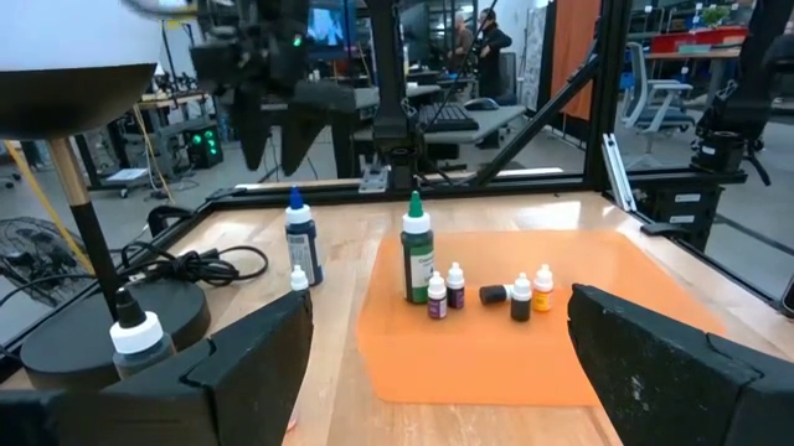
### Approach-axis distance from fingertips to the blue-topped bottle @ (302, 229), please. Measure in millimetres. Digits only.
326

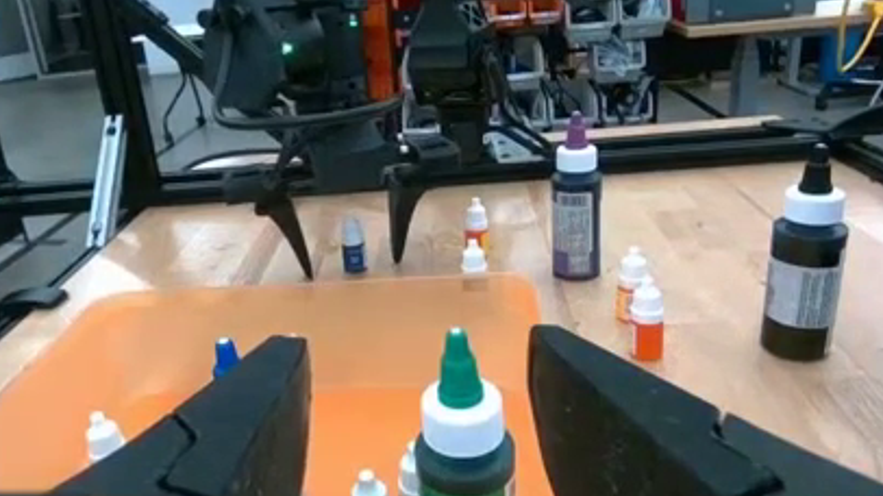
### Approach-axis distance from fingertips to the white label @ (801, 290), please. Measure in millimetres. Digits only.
249

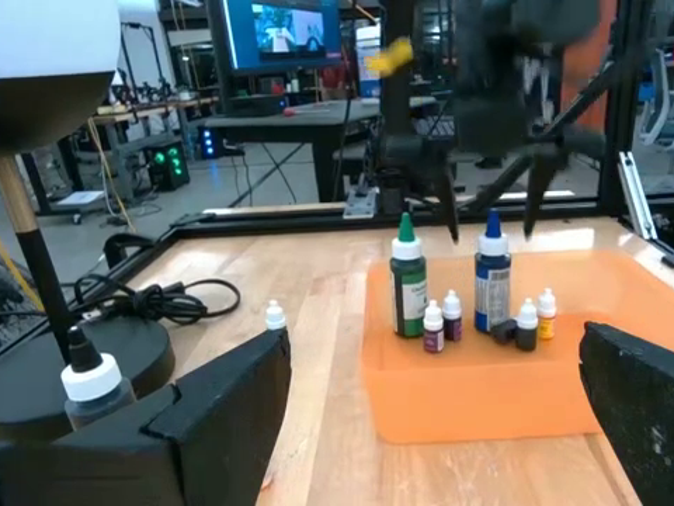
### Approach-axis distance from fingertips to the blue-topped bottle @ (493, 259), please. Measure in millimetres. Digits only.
284

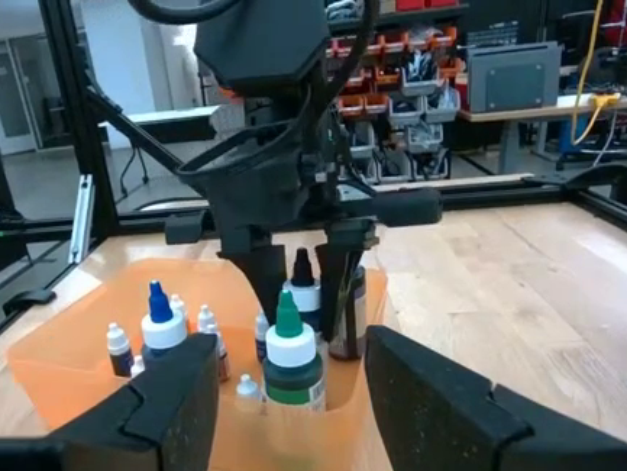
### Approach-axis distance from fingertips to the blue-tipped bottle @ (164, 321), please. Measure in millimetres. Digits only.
170

